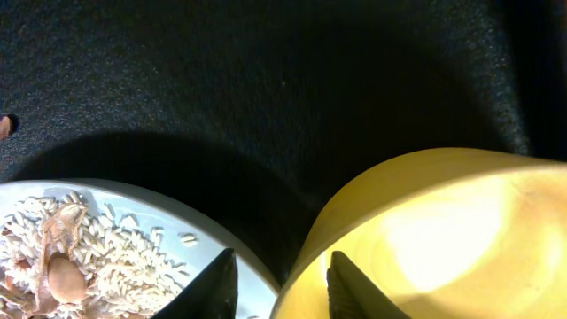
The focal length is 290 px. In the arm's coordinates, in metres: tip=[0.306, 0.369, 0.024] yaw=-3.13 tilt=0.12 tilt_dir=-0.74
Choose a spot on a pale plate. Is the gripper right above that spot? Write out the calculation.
Pale plate: pixel (160, 212)
Where the gripper would land: (286, 219)
Offset right in the image ≈ -0.049 m
Offset up in the image ≈ 0.007 m
Image right, in the arm's axes = (cos(yaw), sin(yaw)) = (cos(-3.13), sin(-3.13)) = (-1.000, -0.012)
Image up, in the arm's axes = (-sin(yaw), cos(yaw)) = (0.012, -1.000)
Move = offset right × image right + offset up × image up = -0.049 × (-1.000, -0.012) + 0.007 × (0.012, -1.000) = (0.049, -0.006) m
Goal = tip + move = (0.306, 0.369) + (0.049, -0.006) = (0.355, 0.363) m
Distance to move = √(0.049² + (-0.006)²) = 0.049 m
Lined up (within 0.02 m)? 0.049 ≥ 0.02, so no
